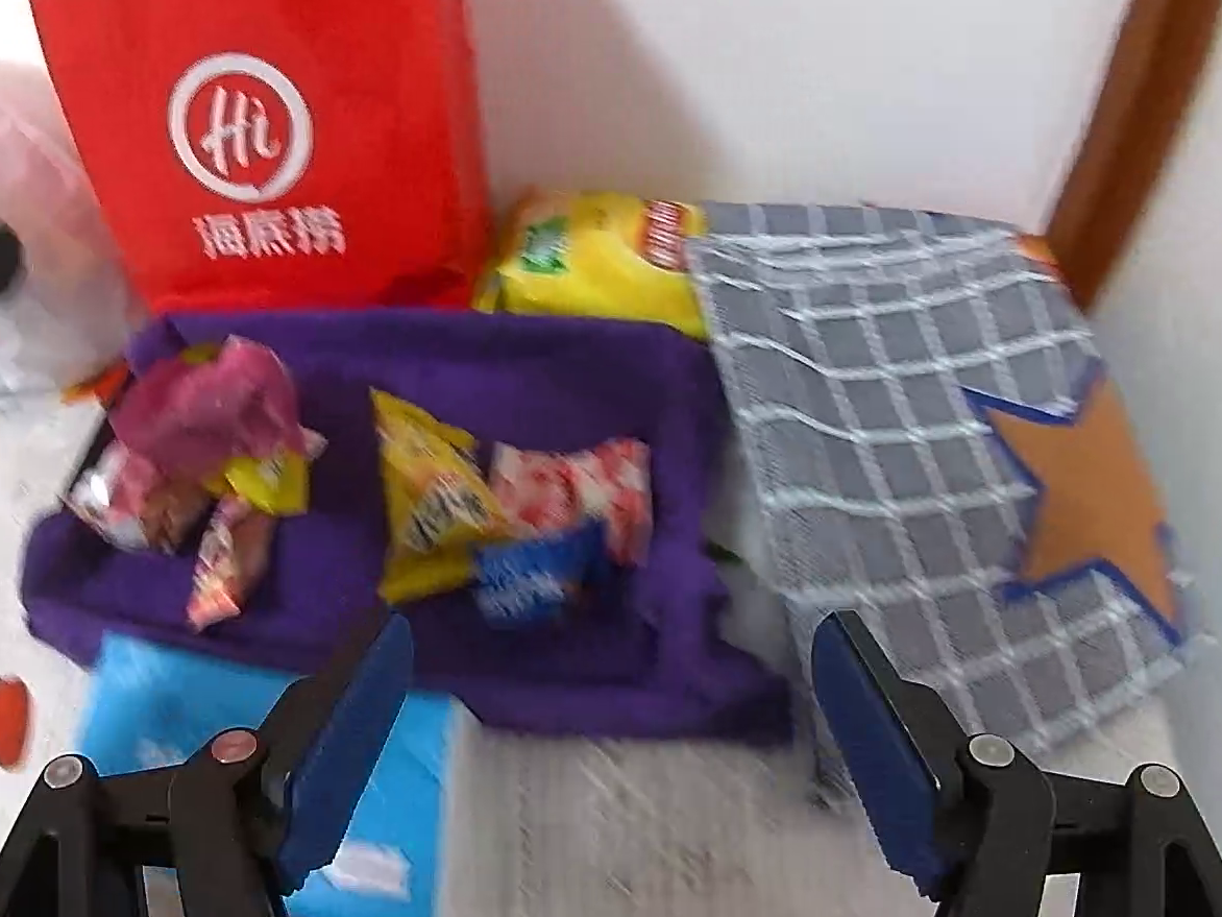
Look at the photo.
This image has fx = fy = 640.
nearer the camera? the grey checked fabric box or the small blue packet
Answer: small blue packet
In this image, which is closer: the red bag @ (266, 80) or the yellow bag @ (602, 255)?
Answer: red bag
Roughly how long would you say the small blue packet is? Answer in meters. Just the number.
Answer: 0.05
